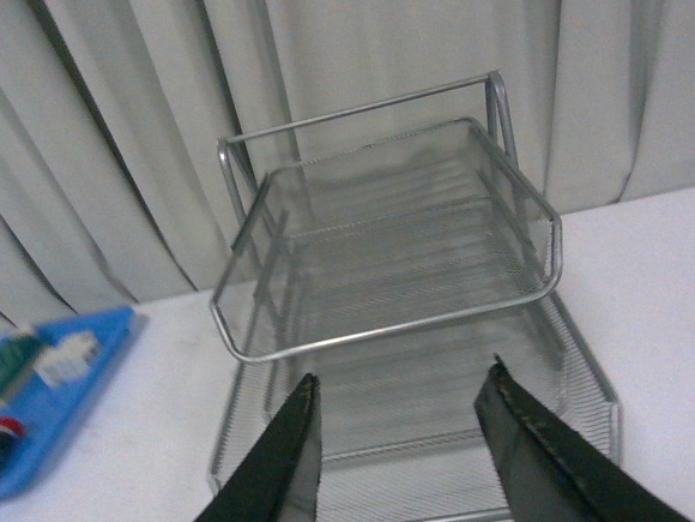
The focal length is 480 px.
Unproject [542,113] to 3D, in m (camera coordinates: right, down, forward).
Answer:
(0.249, -0.188, 0.614)

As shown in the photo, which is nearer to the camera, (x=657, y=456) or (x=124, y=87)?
(x=657, y=456)

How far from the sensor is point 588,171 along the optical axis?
0.65 meters

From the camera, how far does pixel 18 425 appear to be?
585 mm

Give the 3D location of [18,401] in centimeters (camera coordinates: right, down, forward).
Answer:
(-45.6, 19.5, 64.6)

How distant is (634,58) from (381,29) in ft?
1.00

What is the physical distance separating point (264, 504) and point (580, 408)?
297mm

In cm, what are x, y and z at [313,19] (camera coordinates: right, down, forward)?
(-3.9, -27.4, 54.6)

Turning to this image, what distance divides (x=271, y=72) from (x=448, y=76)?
0.21m

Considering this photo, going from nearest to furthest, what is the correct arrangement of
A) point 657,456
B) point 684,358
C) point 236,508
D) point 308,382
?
point 236,508 < point 308,382 < point 657,456 < point 684,358

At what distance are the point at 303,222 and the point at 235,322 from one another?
0.32 meters

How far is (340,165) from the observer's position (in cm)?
64.3

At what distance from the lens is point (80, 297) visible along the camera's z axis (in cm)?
78.2

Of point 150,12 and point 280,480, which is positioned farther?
point 150,12

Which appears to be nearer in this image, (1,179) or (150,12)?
(150,12)

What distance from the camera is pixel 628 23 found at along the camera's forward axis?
0.55 metres

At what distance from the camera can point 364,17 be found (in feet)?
1.80

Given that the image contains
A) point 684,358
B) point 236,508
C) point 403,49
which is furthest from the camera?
point 403,49

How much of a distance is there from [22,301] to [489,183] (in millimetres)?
765

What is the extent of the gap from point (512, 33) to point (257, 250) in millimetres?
390

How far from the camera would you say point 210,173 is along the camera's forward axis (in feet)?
2.08

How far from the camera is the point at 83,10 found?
53.0 cm

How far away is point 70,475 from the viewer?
19.94 inches
